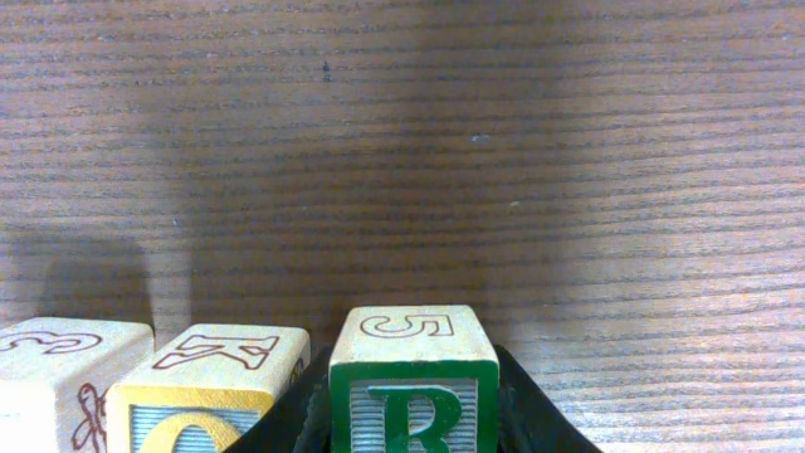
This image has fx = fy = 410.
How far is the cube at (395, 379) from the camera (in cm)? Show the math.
Physical span ≈ 3.0 cm
Edge pixels: (330, 379), (497, 379)
Span in the image = 497 - 330 = 167 px
Depth = focal length × physical span / span in the image = 410 × 3.0 / 167 = 7.4 cm
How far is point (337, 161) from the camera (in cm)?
9.6
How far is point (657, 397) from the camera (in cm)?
10.5
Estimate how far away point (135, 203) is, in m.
0.096
